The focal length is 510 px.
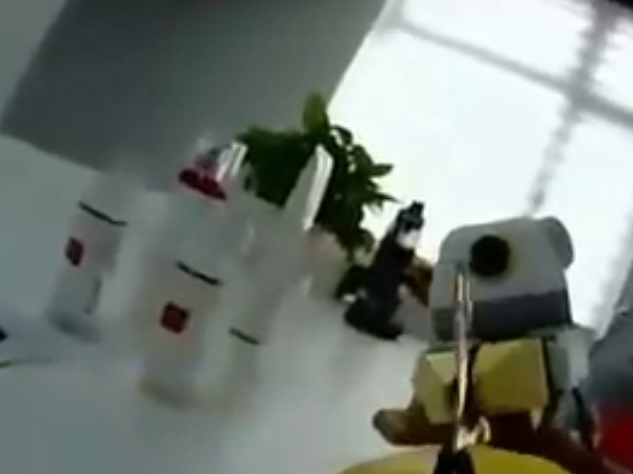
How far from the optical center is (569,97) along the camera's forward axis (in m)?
2.25

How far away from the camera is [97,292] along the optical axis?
0.33 m

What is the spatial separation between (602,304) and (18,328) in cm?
237.6

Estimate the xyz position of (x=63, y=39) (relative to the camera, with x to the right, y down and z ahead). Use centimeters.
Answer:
(-189.6, -133.7, 316.1)

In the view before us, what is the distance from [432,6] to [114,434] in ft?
8.92

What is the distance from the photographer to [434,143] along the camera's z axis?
7.902 ft

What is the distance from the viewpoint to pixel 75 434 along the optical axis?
216mm

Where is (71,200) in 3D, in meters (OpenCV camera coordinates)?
(-0.400, -0.052, 0.753)

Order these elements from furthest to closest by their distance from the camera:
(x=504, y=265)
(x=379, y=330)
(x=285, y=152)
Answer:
(x=285, y=152) → (x=379, y=330) → (x=504, y=265)

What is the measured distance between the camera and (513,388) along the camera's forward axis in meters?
0.15

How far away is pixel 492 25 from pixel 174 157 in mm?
1862

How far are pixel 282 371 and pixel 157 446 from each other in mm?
226

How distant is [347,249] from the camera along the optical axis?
1118 mm

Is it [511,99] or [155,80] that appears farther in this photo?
[155,80]

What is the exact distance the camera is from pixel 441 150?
239.4 cm

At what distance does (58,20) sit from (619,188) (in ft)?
12.60

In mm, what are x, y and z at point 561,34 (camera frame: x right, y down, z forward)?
(1242, -1070, 2292)

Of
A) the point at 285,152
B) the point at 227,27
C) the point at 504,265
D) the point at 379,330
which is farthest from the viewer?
the point at 227,27

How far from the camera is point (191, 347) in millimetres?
307

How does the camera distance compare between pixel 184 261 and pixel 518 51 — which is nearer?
pixel 184 261

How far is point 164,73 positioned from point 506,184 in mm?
2044

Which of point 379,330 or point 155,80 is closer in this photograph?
point 379,330

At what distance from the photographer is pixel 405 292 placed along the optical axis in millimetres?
1046
